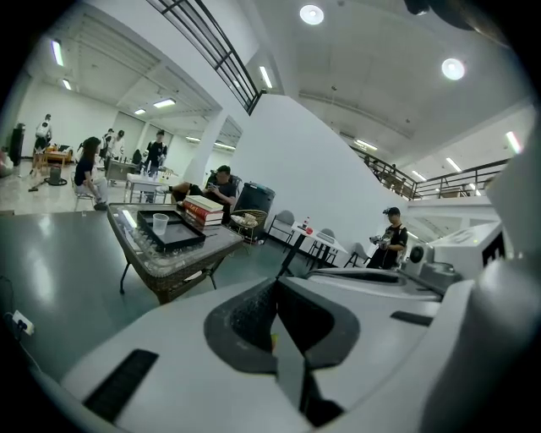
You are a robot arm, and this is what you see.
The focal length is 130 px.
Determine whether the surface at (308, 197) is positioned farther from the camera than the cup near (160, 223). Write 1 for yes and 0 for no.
1
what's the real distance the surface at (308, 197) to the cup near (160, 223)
270 centimeters.
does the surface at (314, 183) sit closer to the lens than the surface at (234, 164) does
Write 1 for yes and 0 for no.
1
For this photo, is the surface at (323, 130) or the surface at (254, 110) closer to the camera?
The surface at (323, 130).
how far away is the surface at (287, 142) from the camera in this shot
281 centimeters.
